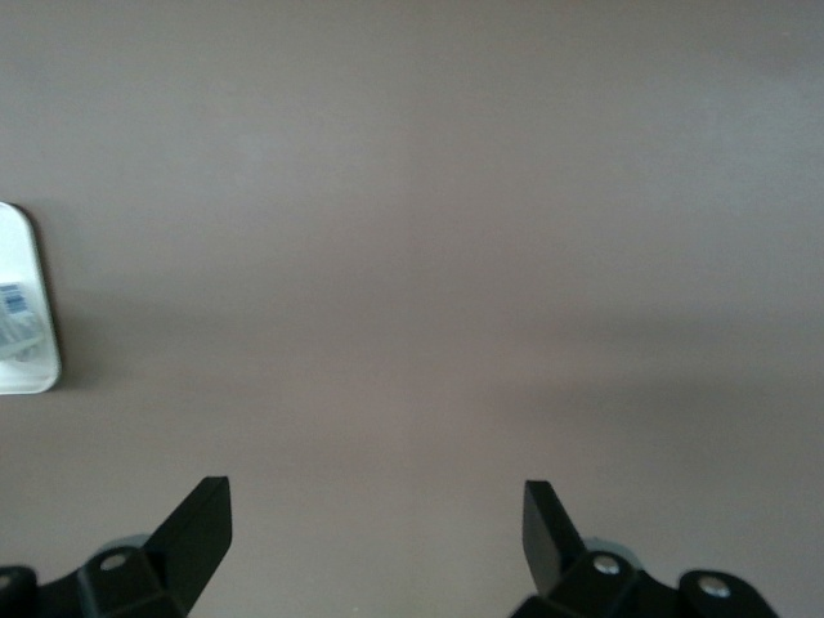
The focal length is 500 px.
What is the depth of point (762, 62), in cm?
47.4
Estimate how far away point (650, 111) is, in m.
0.49
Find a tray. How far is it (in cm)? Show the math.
Pixel: (34, 367)
Edges: (30, 220), (30, 393)
Apparent size = 393 - 220 = 173 px
Actual size ≈ 20.1 cm
Distance = focal length · actual size / apparent size = 500 · 20.1 / 173 = 58.1 cm
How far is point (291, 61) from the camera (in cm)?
49.9
